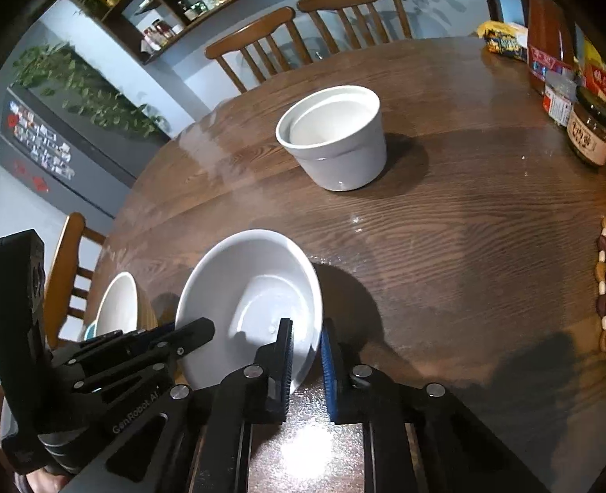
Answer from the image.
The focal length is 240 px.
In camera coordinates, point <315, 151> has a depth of 14.5 cm.
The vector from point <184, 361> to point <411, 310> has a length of 15.1 cm.
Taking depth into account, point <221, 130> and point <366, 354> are 41.2 cm apart.
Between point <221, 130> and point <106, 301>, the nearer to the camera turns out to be point <106, 301>.
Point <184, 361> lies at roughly 13.5 cm from the camera.
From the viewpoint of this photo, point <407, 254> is 14.6 cm away.
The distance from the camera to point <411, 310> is 12.9 cm.
